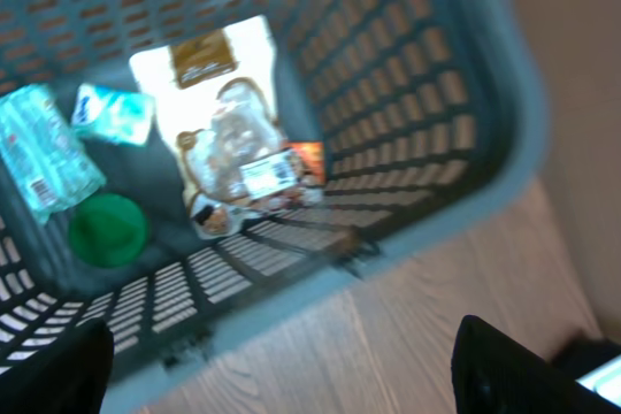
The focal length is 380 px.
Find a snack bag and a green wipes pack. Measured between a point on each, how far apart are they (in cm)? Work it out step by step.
Snack bag: at (206, 76), depth ≈ 40.8 cm
Green wipes pack: at (114, 113), depth ≈ 38.6 cm
Gap across the image ≈ 10.3 cm
Depth gap = 40.8 - 38.6 = 2.2 cm
Straight-line distance = √(gap across the image² + depth gap²) = √(10.3² + 2.2²) = 10.5 cm
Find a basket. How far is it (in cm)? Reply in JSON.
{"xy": [408, 84], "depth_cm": 31.5}
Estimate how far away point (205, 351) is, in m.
0.18
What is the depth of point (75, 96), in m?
0.40
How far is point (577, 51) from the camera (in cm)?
50.8
